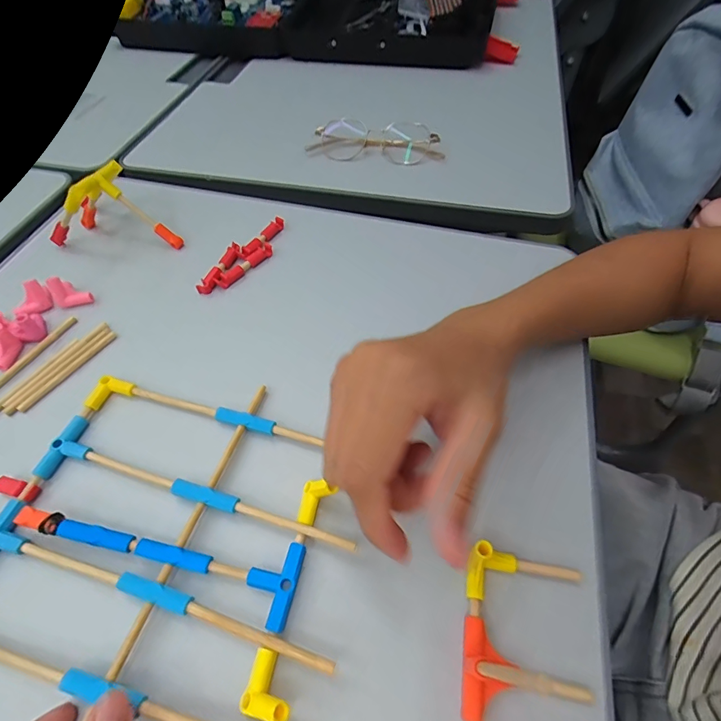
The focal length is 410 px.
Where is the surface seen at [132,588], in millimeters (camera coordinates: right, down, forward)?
(-118, 118, 214)

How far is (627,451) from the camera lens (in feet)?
2.805

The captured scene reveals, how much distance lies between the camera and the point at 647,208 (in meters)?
0.561

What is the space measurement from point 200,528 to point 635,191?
68.5cm

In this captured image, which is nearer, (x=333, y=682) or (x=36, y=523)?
(x=333, y=682)

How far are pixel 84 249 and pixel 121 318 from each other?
0.359 feet

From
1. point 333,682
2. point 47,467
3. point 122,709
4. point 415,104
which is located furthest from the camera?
point 415,104

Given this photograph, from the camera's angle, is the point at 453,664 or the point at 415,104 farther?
the point at 415,104

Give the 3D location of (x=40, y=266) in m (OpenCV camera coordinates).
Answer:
(-0.280, -0.082, 0.363)

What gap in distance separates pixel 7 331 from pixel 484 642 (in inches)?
14.64

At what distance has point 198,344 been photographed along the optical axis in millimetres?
330

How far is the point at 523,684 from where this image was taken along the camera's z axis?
0.645 feet

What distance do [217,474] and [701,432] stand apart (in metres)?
1.067

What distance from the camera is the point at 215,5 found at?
2.066 feet

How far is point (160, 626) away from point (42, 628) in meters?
0.058

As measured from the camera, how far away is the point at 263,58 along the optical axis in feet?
2.046

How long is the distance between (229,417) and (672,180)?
595mm

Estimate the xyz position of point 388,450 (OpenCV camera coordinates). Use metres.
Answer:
(0.011, 0.034, 0.158)

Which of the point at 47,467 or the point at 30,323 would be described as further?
the point at 30,323

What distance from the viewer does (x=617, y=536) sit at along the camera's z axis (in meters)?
0.358

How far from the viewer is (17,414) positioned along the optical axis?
0.281 metres

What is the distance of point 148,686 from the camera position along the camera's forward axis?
19.9 cm

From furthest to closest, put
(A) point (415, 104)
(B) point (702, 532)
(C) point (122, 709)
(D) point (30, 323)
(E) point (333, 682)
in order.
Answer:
(A) point (415, 104) → (B) point (702, 532) → (D) point (30, 323) → (E) point (333, 682) → (C) point (122, 709)
